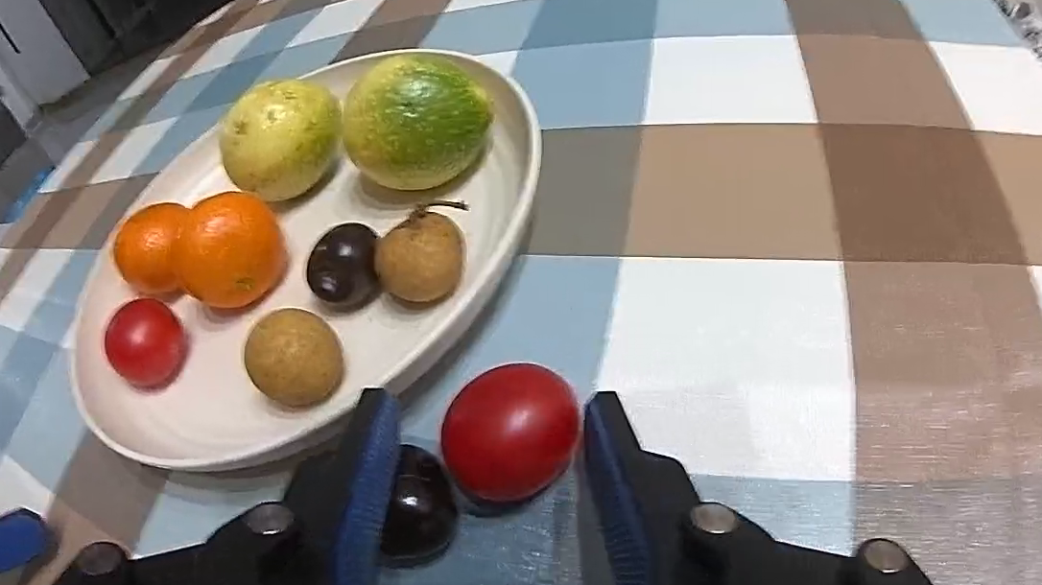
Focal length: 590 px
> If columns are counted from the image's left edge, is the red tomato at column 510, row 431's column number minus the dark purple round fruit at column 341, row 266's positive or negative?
Positive.
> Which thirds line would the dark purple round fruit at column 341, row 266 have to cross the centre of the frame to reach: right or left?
Right.
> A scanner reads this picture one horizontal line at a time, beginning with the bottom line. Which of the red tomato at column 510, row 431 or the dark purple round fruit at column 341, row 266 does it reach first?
The red tomato.
